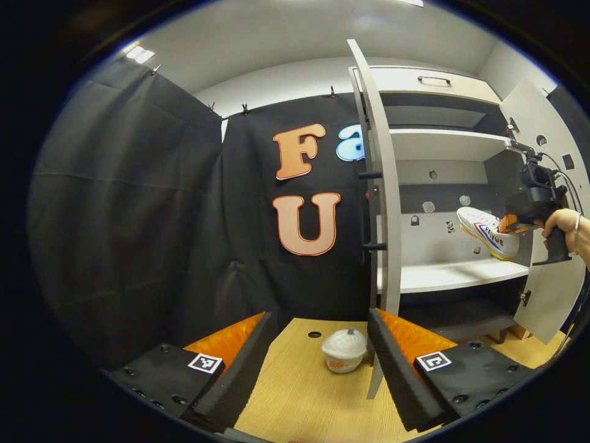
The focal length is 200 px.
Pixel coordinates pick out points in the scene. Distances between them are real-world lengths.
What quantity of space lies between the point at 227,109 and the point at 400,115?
3.664ft

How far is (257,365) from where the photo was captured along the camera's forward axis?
86 mm

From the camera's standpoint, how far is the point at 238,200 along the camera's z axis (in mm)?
947

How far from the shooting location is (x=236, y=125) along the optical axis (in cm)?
98.2

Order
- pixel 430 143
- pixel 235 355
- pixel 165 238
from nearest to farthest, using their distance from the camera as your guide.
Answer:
pixel 235 355
pixel 430 143
pixel 165 238

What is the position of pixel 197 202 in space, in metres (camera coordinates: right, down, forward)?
(-0.442, -0.095, 0.808)

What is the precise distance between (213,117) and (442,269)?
1335mm

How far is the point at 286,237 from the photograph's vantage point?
2.944ft

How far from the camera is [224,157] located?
0.98m

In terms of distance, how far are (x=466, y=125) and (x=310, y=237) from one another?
90.0 cm

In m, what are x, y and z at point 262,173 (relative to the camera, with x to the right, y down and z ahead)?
(-0.167, -0.270, 0.941)

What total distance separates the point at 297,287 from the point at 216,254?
1.388 feet

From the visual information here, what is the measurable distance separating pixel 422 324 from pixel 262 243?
2.568ft

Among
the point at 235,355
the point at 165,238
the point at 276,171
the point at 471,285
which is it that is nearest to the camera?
the point at 235,355

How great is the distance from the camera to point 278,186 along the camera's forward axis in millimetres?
913

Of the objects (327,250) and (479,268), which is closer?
(479,268)

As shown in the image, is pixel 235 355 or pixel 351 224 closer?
pixel 235 355

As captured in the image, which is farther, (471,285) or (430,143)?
(430,143)

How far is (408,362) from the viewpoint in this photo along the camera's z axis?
0.06m

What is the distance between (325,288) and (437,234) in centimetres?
55.5

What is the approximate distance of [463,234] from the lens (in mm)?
516

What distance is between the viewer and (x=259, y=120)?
0.95 metres

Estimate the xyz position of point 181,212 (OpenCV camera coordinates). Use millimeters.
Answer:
(-474, -42, 721)
